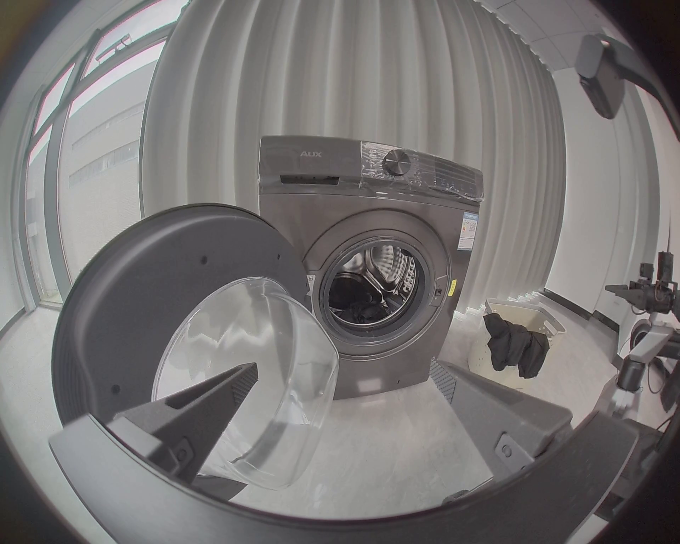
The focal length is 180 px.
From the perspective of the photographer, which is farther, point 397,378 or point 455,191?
point 397,378

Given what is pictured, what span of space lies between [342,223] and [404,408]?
0.71m

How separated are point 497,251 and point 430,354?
1.01 metres

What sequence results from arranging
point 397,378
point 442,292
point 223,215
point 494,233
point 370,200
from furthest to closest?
point 494,233
point 397,378
point 442,292
point 370,200
point 223,215

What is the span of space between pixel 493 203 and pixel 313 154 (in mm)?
1184

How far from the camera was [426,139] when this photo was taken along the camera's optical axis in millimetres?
751

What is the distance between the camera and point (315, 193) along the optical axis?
1.180 ft

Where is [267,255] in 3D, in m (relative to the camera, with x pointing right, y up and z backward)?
(-0.091, 0.021, -0.226)

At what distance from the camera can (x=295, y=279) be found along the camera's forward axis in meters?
0.33

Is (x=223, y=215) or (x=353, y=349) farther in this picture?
(x=353, y=349)

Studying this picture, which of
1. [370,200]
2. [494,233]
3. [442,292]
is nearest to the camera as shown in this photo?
[370,200]

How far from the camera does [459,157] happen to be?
0.82 meters

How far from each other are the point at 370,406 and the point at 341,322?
1.236 ft

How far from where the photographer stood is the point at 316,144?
1.066 ft

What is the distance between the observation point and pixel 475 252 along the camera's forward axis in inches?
40.76

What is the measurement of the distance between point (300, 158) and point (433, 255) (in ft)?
1.33

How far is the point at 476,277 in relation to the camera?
1.08 meters

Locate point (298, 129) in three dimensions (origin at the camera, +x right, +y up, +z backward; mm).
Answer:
(-168, 590, -635)

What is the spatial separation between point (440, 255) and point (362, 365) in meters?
0.42

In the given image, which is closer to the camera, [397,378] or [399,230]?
[399,230]

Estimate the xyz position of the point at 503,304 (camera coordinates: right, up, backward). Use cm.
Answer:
(80.2, -15.7, -70.3)

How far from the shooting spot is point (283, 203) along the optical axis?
0.36 metres

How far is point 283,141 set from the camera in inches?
12.31
